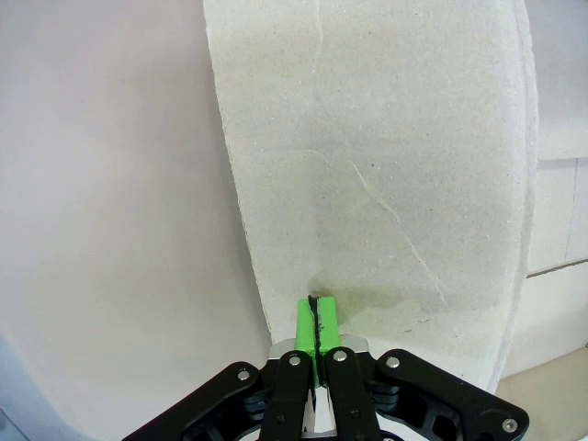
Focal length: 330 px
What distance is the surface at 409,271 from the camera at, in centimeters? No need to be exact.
14 centimeters.
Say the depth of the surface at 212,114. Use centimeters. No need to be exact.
18 centimeters.
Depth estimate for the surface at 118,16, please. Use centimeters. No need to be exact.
16 centimeters.
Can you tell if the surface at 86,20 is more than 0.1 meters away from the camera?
Yes.
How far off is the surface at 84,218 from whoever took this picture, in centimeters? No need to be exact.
21 centimeters.
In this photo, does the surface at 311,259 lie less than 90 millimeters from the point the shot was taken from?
No.
